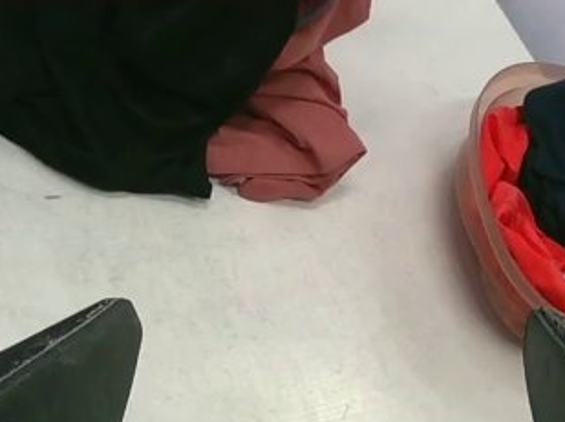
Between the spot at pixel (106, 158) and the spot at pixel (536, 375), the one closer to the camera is the spot at pixel (536, 375).
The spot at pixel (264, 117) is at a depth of 657 mm.
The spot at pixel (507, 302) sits 630 mm from the camera.
